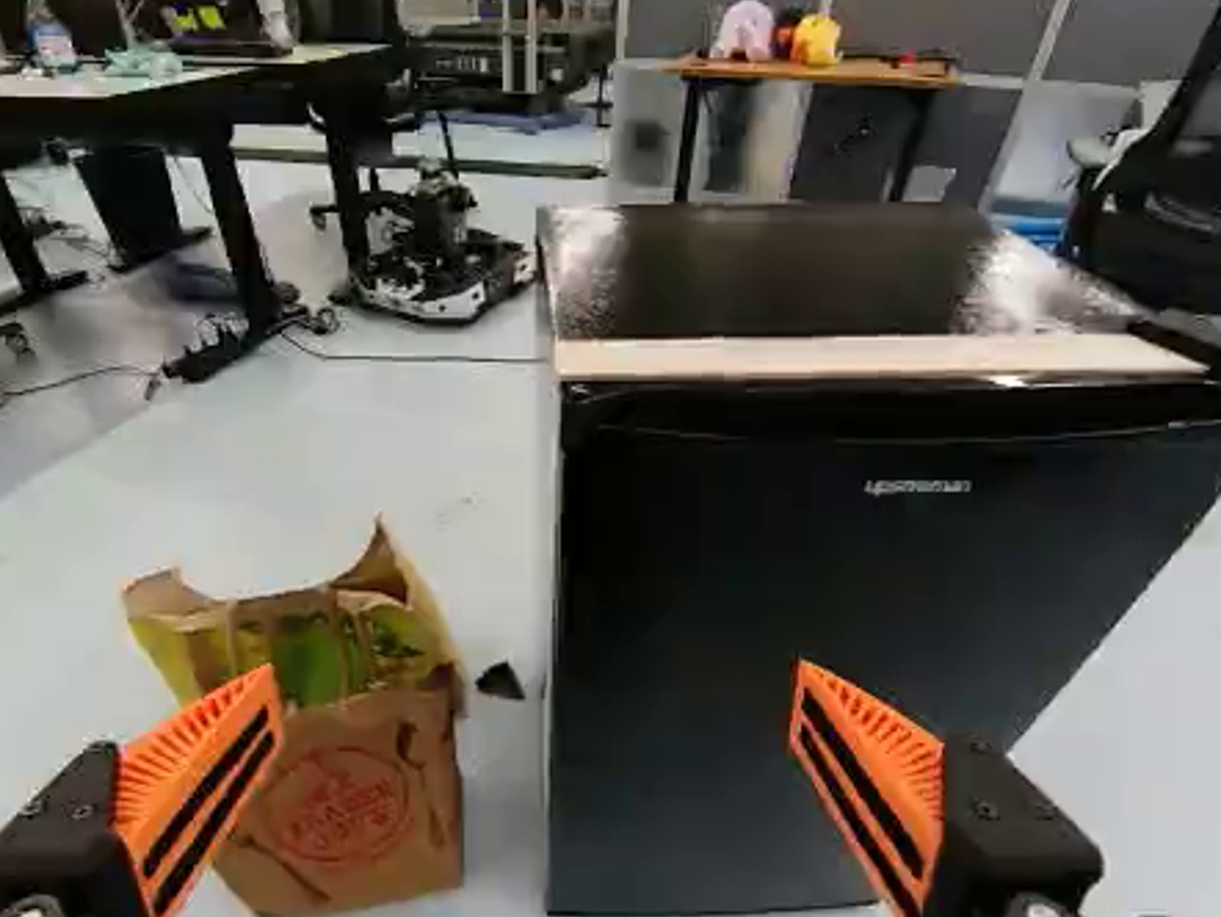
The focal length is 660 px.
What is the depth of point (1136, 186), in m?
1.537
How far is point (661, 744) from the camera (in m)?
0.613
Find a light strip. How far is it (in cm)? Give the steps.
Location: (866, 357)
Edge pixels: (553, 364), (1178, 354)
Size in pixels = sqrt((1178 - 553)^2 + (364 - 354)^2) = 625 px
True size ≈ 41.4 cm
Distance = focal length * true size / size in pixels = 660 * 41.4 / 625 = 43.7 cm
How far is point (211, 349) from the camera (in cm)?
201.9
